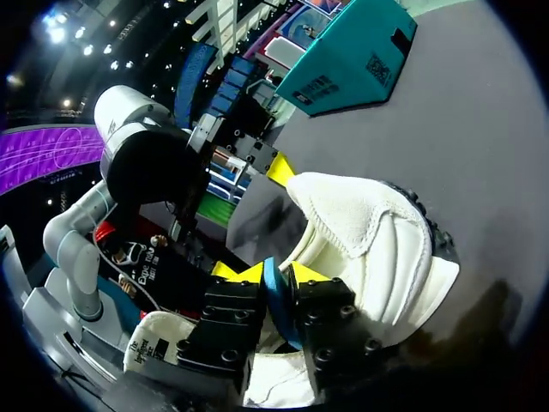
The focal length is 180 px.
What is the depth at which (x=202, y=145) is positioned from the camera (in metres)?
0.139

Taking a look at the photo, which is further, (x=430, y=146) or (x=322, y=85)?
(x=322, y=85)

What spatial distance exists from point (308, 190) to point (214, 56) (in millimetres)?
6716

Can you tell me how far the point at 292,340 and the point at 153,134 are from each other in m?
0.166

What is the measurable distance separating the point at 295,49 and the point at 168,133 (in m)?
6.878

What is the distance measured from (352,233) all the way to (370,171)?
16.9 cm

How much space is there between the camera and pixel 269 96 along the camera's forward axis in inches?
241.49

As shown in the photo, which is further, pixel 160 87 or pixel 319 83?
pixel 160 87

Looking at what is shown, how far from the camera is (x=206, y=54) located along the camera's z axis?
4.226 metres

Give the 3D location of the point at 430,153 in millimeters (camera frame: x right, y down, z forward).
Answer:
(152, -45, 131)

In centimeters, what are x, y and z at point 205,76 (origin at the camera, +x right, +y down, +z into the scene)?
(-256.1, -424.5, 498.5)

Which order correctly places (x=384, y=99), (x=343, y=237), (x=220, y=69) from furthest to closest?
(x=220, y=69)
(x=384, y=99)
(x=343, y=237)

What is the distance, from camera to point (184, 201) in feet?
0.540

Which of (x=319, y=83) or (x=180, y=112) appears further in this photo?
(x=180, y=112)

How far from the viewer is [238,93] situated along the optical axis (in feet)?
18.759

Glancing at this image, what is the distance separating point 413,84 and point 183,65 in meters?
6.789

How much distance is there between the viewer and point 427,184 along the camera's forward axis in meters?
0.126

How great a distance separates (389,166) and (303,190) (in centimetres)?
15.8

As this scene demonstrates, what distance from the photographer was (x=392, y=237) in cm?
6.8

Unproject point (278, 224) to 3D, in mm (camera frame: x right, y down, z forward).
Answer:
(0, 57, 388)

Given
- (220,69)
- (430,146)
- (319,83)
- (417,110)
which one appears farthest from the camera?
(220,69)

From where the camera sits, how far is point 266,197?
1.843ft

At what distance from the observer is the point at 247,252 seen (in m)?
0.478
